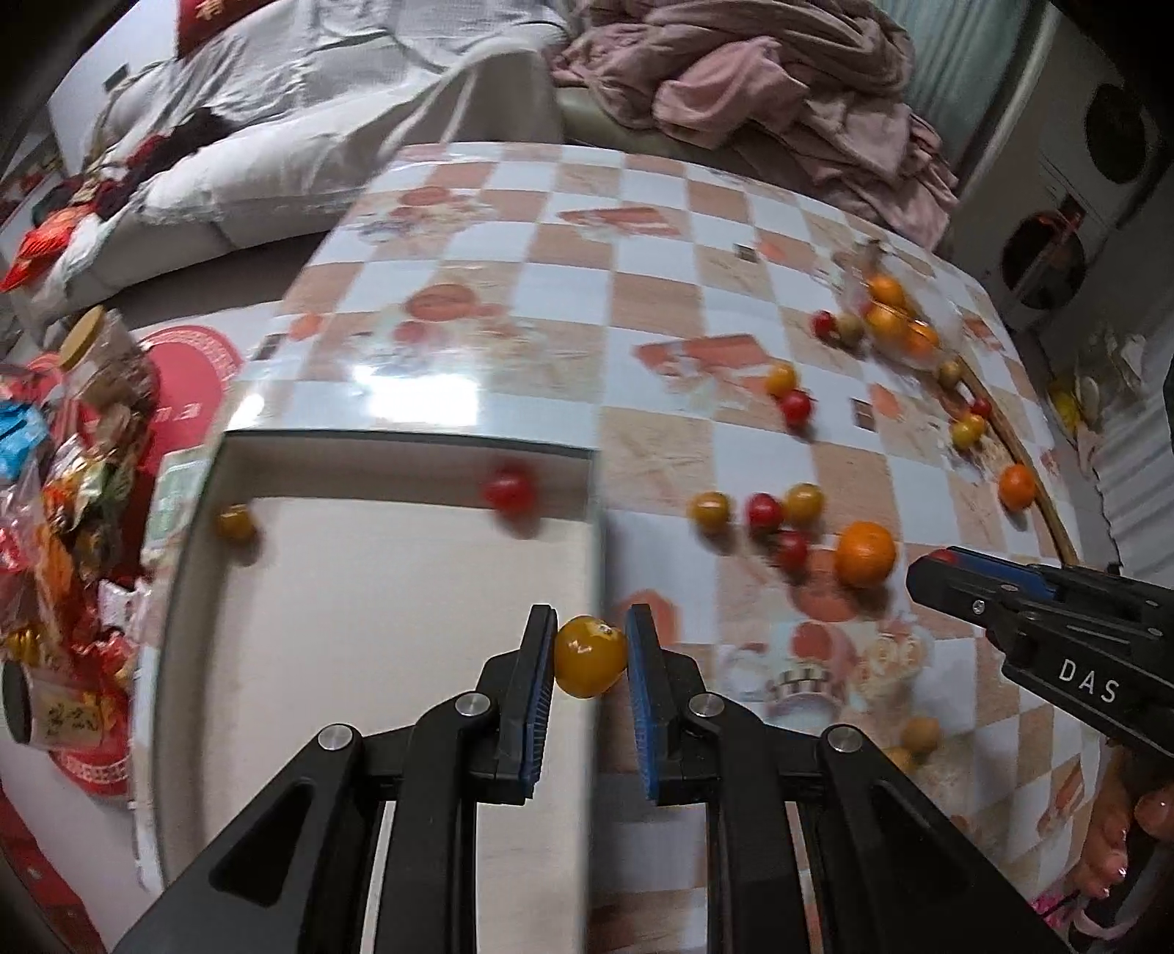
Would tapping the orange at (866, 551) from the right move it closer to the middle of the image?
yes
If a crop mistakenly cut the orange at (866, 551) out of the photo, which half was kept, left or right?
left
